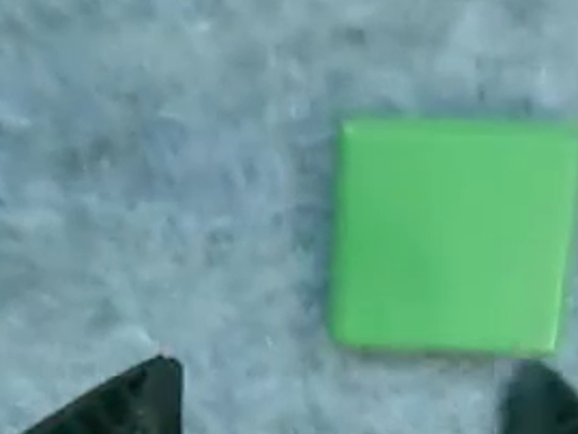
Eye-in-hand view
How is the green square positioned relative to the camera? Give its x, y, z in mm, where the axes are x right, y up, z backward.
32, -2, -147
